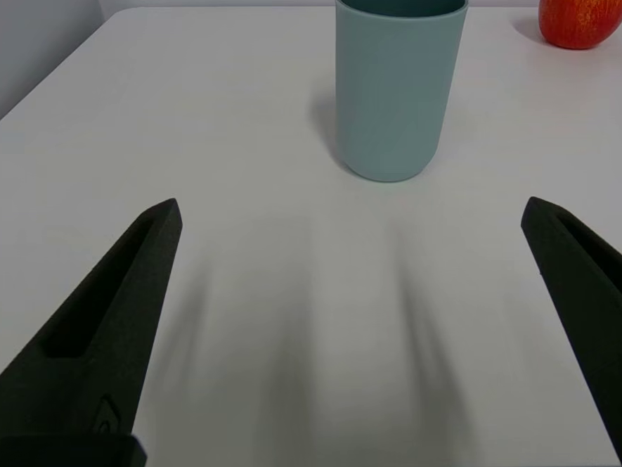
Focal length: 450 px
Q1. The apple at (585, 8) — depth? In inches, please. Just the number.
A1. 16.4

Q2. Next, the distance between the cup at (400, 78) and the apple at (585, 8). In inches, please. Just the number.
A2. 12.1

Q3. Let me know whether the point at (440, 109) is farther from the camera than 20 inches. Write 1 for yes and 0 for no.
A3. 0

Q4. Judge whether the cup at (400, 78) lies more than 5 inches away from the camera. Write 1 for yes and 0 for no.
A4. 1

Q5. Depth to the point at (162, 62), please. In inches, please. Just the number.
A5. 17.6

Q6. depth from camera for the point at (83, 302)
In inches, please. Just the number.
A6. 3.4

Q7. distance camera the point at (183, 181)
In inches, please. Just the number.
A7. 11.7

